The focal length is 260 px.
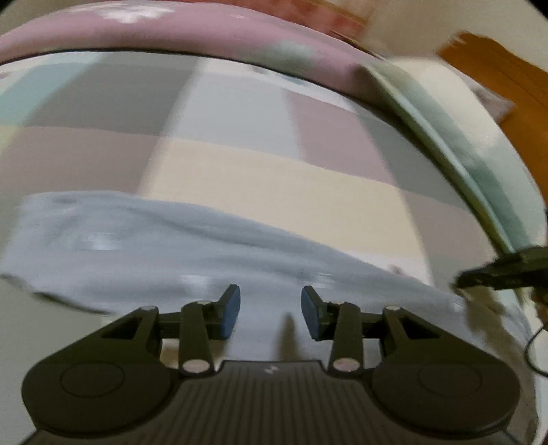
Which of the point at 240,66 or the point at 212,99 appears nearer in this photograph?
the point at 212,99

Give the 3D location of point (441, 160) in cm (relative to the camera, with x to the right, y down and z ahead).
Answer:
(39.9, -16.5, 48.5)

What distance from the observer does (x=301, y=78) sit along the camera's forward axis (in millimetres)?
511

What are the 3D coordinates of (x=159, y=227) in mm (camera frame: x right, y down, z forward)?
(-92, -3, 197)

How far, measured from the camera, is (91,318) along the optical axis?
14.3 centimetres

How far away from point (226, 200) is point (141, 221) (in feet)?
0.275

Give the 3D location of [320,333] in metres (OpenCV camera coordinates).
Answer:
(0.023, 0.047, 0.109)

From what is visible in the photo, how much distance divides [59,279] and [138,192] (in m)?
0.109

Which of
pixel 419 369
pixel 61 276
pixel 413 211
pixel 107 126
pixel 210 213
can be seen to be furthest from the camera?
pixel 413 211

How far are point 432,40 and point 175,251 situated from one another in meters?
2.183

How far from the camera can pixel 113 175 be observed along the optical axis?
0.216 meters

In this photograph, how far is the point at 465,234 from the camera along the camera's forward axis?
1.202 ft

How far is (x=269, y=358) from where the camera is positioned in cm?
17.1

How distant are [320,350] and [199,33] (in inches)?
23.24

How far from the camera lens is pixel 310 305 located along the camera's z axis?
5.23 inches

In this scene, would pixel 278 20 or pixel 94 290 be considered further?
pixel 278 20

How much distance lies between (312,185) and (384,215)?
0.105 m

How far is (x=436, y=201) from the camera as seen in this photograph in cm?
38.6

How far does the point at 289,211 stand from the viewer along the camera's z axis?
10.24 inches

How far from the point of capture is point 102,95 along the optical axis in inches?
11.09

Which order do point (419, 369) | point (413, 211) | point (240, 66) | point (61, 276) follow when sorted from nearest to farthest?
point (419, 369) → point (61, 276) → point (413, 211) → point (240, 66)

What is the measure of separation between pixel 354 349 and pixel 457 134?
0.588 meters

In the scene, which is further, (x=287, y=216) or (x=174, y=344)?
(x=287, y=216)
